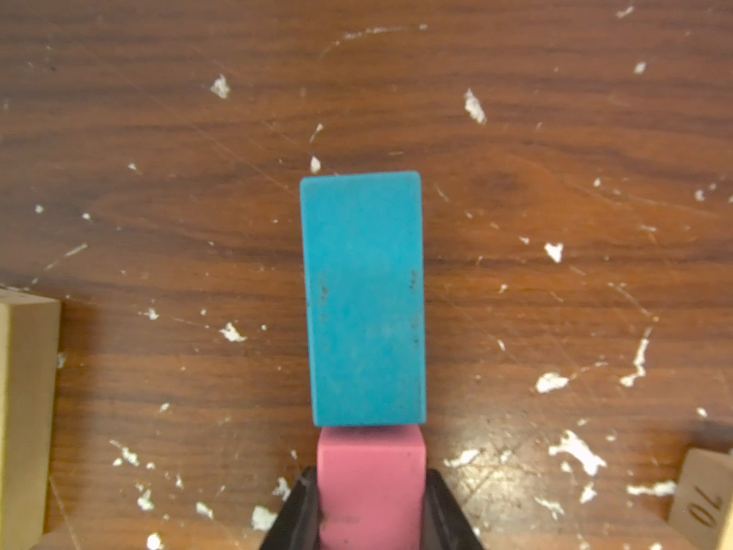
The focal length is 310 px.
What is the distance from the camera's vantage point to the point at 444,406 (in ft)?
0.295

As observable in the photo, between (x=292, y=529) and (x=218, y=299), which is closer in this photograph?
(x=292, y=529)

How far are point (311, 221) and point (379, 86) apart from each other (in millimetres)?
42

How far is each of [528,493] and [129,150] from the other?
0.489 ft

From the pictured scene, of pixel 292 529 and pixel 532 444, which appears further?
pixel 532 444

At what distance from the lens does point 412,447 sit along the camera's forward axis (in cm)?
7.4

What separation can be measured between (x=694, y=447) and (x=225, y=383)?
14.2 centimetres

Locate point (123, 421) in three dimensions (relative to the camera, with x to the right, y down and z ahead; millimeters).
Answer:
(-74, 42, 92)

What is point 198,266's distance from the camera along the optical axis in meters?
0.090

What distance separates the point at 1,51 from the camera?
88mm

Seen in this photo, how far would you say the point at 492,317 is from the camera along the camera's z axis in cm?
8.9

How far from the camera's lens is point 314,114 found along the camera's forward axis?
0.288 ft

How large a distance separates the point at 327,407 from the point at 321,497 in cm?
2.2

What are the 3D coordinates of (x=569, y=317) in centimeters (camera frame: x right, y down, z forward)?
(5.8, 1.2, 8.9)

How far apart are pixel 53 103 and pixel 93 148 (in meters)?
0.015

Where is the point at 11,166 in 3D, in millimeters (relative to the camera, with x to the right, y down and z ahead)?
(-101, -29, 89)

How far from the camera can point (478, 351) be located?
8.9 cm

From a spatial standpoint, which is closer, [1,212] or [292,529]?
[292,529]

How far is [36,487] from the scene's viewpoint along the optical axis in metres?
0.090

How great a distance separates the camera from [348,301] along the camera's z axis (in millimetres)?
73

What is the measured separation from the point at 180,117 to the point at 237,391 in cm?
7.4
